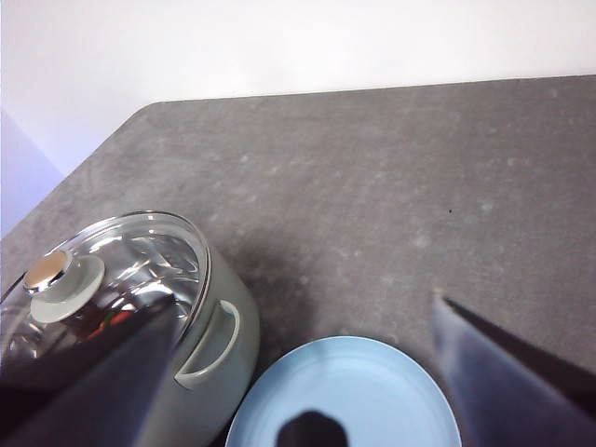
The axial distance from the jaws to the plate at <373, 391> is 19.1 centimeters.
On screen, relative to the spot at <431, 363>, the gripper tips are higher.
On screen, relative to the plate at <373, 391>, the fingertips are higher.
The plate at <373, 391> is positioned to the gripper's right.
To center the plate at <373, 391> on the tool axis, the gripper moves 6.4 centimeters to the right and 21.5 centimeters down.
